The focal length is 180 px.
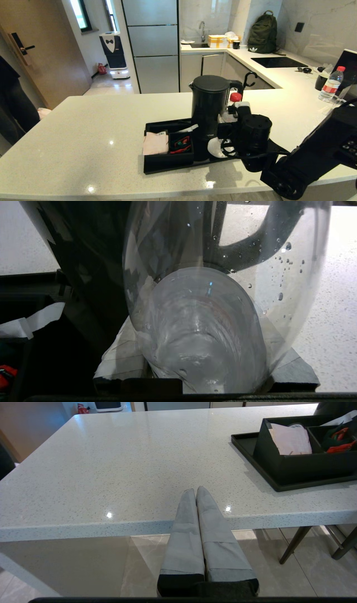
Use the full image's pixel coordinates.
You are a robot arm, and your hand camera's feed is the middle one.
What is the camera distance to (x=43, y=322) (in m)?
0.13

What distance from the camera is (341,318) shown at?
24.0 centimetres

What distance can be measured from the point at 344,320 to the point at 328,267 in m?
0.10

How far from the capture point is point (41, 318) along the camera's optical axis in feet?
0.43

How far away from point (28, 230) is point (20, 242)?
0.03 m

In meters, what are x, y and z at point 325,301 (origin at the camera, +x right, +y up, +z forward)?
(0.209, 0.001, 0.255)

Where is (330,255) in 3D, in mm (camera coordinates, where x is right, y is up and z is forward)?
(270, 84, 317)

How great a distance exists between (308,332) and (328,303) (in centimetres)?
6.3

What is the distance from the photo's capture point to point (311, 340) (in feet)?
0.74

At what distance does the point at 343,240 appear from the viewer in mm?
348

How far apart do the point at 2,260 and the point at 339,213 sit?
26.71 inches

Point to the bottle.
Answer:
(201,326)

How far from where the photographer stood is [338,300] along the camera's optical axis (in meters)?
0.26

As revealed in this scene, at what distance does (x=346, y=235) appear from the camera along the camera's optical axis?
0.36m

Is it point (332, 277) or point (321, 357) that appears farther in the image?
point (332, 277)

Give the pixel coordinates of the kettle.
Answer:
(92, 257)

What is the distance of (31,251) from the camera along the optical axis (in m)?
0.29
